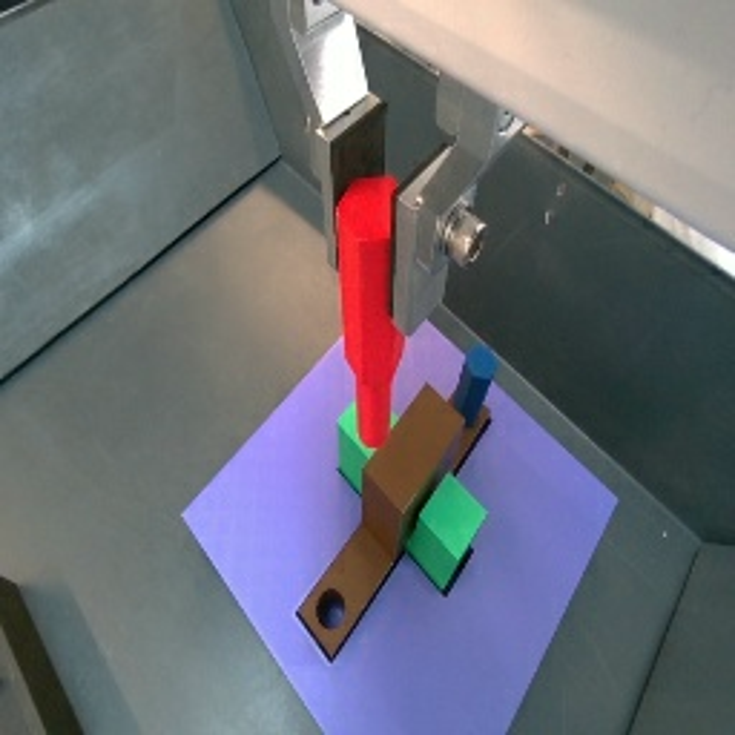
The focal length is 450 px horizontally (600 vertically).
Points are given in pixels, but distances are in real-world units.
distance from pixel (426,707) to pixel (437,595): 0.052 metres
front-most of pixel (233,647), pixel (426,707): pixel (426,707)
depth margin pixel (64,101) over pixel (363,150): 0.304 metres
